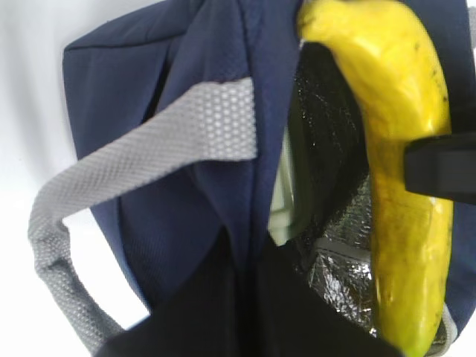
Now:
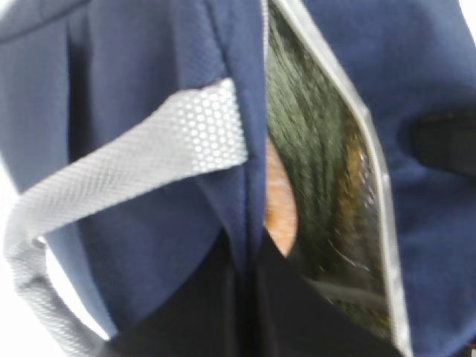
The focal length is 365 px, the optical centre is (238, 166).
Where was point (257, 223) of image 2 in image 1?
moved
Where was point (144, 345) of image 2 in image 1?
on the gripper
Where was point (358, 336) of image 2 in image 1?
on the gripper
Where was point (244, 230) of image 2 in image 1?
moved
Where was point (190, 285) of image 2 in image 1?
on the gripper
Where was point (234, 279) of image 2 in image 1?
on the gripper
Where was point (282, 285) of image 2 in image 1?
on the gripper
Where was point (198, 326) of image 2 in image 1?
on the gripper
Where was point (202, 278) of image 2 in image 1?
on the gripper
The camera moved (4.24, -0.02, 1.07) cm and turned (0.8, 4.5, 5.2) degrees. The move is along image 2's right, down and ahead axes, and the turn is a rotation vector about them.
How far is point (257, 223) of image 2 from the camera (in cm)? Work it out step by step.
Same point in image 1: it moved, so can't triangulate
Depth ≈ 9.5 cm
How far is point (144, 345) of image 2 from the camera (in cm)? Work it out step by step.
Same point in image 1: it moves with the camera, so can't triangulate
Depth ≈ 5.6 cm
